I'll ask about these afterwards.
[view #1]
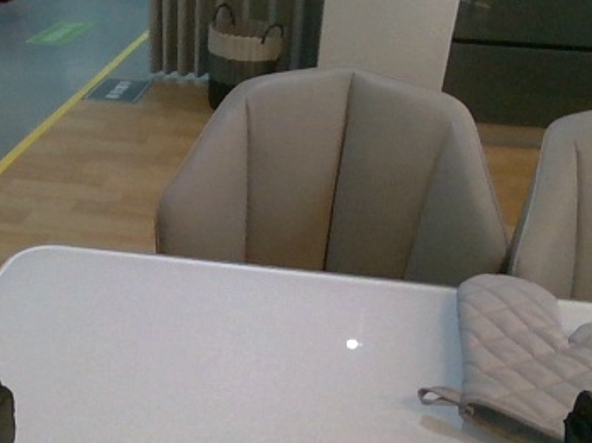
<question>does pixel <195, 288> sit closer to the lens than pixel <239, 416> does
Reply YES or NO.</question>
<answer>NO.</answer>
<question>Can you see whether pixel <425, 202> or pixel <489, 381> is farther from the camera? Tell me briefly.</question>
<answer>Of pixel <425, 202> and pixel <489, 381>, the camera is farther from pixel <425, 202>.</answer>
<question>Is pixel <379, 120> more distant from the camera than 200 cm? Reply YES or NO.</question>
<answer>NO.</answer>
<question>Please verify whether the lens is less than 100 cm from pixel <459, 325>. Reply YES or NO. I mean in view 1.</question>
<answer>YES.</answer>
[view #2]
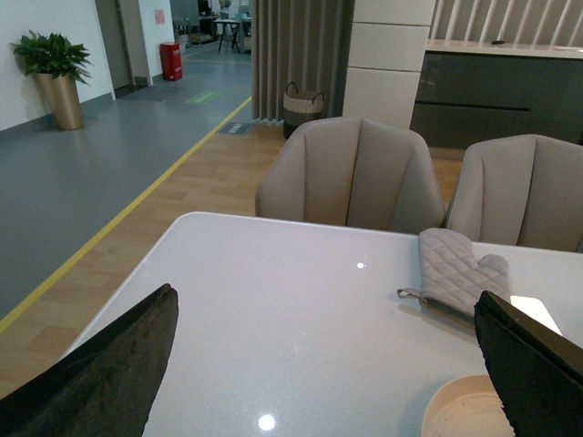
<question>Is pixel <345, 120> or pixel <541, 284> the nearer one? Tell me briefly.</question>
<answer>Out of pixel <345, 120> and pixel <541, 284>, closest to the camera is pixel <541, 284>.</answer>
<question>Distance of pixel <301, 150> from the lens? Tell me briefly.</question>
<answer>From the viewpoint of this photo, pixel <301, 150> is 86.6 cm away.</answer>
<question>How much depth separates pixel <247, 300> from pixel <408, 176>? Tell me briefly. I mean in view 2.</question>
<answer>The depth gap between pixel <247, 300> and the farther pixel <408, 176> is 24.1 cm.</answer>
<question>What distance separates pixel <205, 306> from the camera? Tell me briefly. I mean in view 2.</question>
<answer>Pixel <205, 306> lies at roughly 58.2 cm from the camera.</answer>
